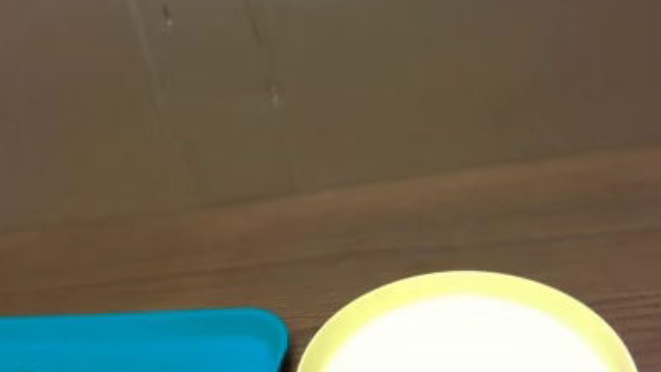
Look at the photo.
1. How far off is the spot at (612, 43) from whoever took this picture? I need it in centimetres.
Roughly 53.8 centimetres
2. Give me the range from the camera to the spot at (392, 105). I need it in centimetres.
Roughly 60.0 centimetres
3. Under 99 centimetres from the camera, the spot at (191, 284)?
Yes
4. Okay, the spot at (420, 301) versus the spot at (35, 181): which one's closer to the camera?
The spot at (420, 301)
5. What's the distance to the spot at (477, 216) from the camera position? I need it in centimetres.
Roughly 50.6 centimetres
6. How far does the spot at (221, 15) lie from the point of view of this shot? I need it in centimetres.
Roughly 59.0 centimetres
7. From the spot at (477, 216), how far is the spot at (612, 43)? I need it in centimetres.
Roughly 21.9 centimetres
